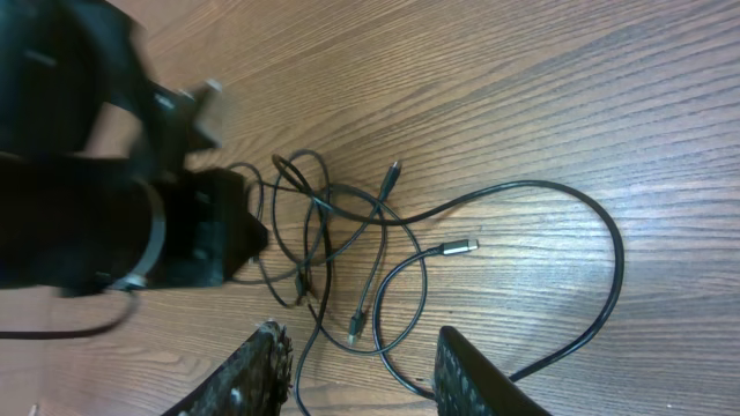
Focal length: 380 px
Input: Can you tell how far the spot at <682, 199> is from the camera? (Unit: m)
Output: about 0.245 metres
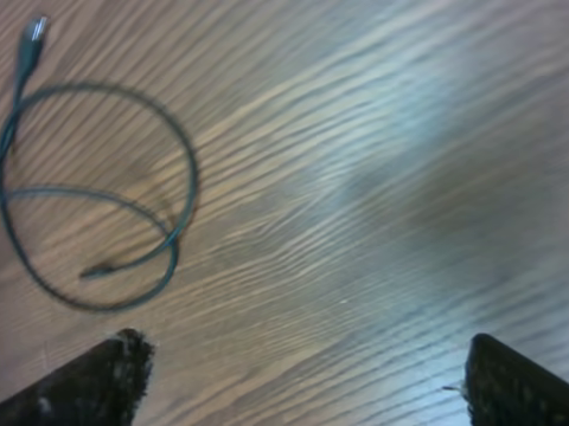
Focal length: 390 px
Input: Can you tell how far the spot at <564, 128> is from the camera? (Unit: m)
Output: about 0.189 metres
